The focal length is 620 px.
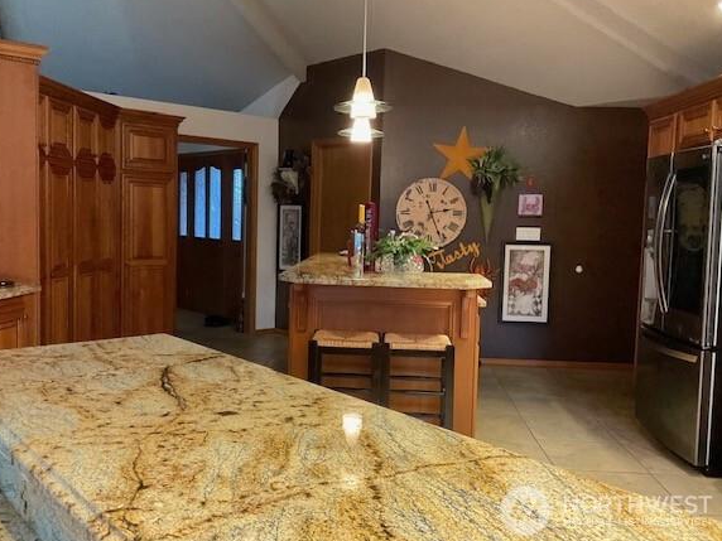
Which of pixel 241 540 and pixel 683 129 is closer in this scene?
pixel 241 540

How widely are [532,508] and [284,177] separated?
18.5ft

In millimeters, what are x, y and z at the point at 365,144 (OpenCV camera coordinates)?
(39, -1156, 5630)

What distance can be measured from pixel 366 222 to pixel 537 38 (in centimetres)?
214

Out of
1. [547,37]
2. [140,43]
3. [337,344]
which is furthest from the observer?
[140,43]

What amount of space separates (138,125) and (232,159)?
2020 mm

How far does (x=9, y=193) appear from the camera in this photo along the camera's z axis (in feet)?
11.2

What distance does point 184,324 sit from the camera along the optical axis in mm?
7092

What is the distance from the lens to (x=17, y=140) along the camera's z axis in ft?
11.2

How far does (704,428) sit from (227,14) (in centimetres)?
459

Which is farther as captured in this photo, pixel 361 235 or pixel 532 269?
pixel 532 269

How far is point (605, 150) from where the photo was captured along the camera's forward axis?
18.1 feet

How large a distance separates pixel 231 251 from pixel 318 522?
6500 mm

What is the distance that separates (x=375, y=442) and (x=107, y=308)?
4276 millimetres

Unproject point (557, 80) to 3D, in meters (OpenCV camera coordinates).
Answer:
(1.62, -1.57, 5.11)

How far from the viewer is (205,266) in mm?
7502

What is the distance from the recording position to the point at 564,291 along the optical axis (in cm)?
563

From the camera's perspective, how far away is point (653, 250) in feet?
12.2

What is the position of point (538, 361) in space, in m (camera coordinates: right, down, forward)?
(1.62, 0.83, 5.69)

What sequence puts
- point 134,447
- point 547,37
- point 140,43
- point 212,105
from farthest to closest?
point 212,105
point 140,43
point 547,37
point 134,447

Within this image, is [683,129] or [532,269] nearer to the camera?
[683,129]

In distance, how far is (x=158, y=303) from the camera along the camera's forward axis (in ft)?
17.1

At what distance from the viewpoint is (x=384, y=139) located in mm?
5423
